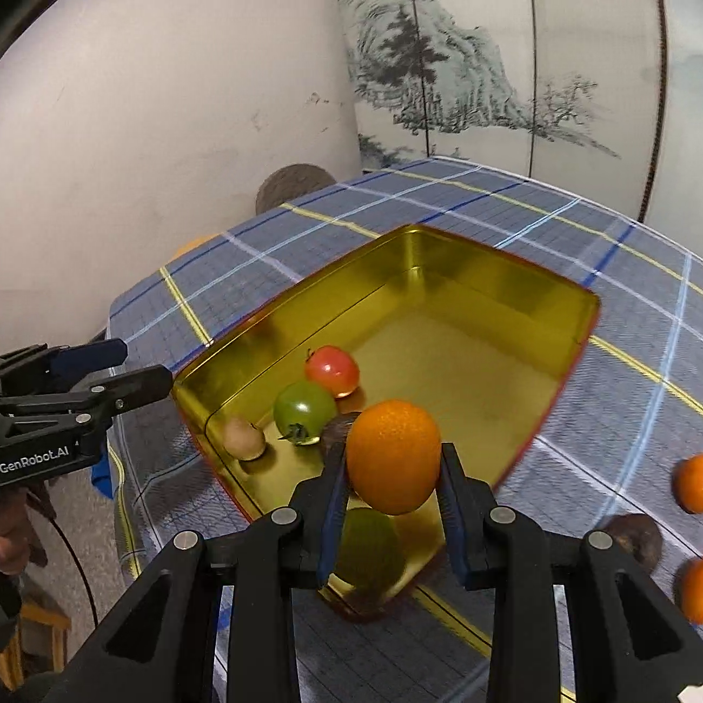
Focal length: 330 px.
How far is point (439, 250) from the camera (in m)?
0.270
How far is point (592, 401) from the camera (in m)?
0.194
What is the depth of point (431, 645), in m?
0.114
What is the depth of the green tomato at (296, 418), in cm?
18.0
